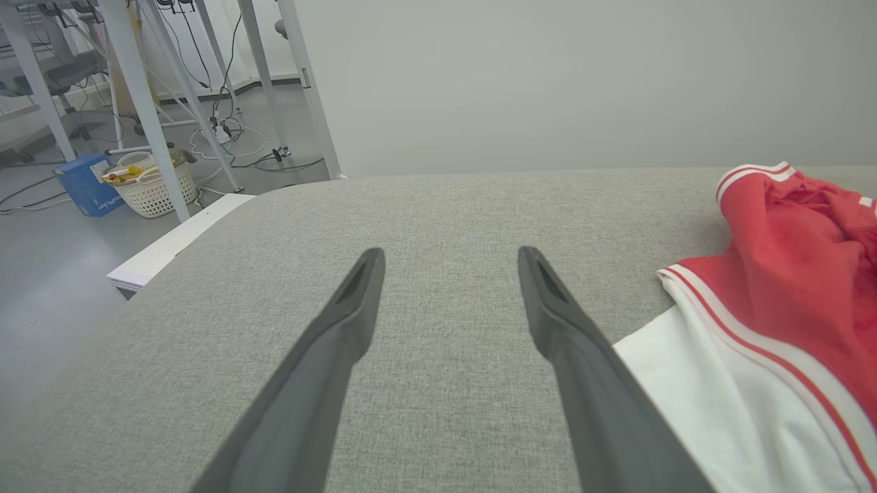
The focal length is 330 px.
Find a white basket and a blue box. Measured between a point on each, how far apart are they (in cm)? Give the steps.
White basket: at (147, 188), depth ~ 107.6 cm
Blue box: at (85, 188), depth ~ 113.3 cm
Offset in the image plane ~ 29.2 cm
Depth offset = 113.3 - 107.6 = 5.7 cm
Total distance = sqrt(offset in the image plane**2 + depth offset**2) = sqrt(29.2**2 + 5.7**2) = 29.8 cm
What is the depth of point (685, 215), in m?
0.29
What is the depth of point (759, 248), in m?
0.19
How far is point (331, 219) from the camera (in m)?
0.34
